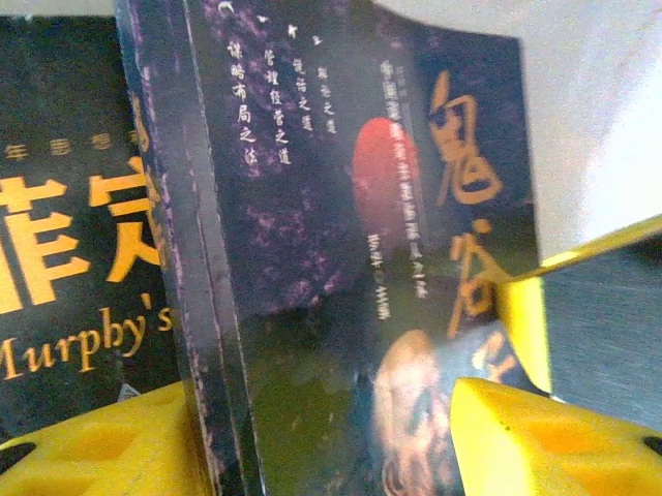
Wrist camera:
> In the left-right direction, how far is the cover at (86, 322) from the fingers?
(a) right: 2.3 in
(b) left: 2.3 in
b
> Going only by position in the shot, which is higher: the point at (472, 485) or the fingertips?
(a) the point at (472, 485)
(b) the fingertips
b
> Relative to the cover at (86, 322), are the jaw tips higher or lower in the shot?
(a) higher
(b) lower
b
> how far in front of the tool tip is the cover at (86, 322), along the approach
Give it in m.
0.007 m
